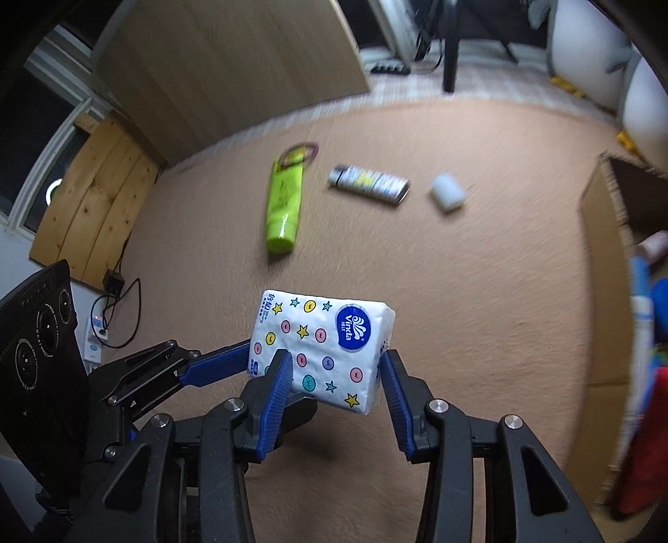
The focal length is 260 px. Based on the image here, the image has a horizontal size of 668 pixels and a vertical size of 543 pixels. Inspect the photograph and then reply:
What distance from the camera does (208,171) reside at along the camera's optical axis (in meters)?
0.399

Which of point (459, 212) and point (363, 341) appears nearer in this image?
point (363, 341)

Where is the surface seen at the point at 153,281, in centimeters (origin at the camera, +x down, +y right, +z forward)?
(-1.4, -31.1, 36.1)

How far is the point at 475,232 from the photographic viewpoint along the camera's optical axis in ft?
0.580

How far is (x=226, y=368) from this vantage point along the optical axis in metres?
0.142

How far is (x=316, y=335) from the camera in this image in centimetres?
12.3

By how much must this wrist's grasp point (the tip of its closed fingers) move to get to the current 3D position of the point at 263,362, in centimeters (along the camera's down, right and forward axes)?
(0.3, -4.0, 0.4)

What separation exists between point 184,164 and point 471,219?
61.5cm

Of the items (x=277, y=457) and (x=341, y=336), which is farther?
(x=277, y=457)

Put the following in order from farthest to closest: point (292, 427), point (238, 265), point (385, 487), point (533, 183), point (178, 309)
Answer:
point (178, 309), point (238, 265), point (533, 183), point (385, 487), point (292, 427)

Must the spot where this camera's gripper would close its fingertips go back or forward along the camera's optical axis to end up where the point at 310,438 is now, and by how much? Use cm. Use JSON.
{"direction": "forward", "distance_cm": 4.8}

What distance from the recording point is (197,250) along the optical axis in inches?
12.67

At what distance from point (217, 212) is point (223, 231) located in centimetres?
4.7

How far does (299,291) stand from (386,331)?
12.3cm

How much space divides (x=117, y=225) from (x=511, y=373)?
2.655 ft

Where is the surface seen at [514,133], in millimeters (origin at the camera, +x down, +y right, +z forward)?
(-163, 187, 183)

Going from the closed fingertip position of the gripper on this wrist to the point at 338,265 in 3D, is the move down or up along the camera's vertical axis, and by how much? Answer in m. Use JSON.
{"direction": "up", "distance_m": 0.057}

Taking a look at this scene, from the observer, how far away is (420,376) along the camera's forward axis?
16.3 centimetres

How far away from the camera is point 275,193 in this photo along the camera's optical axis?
0.266 metres

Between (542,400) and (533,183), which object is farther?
(533,183)

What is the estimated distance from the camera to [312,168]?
10.82 inches

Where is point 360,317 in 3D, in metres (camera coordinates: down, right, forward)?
(0.012, 0.011, 0.116)

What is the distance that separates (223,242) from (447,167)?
267mm

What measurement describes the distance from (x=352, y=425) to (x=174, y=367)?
12.8 cm

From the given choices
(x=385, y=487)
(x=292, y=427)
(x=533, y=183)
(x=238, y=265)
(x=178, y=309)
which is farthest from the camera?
(x=178, y=309)

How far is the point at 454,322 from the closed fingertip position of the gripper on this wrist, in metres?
0.089

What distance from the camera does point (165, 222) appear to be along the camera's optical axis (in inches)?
16.25
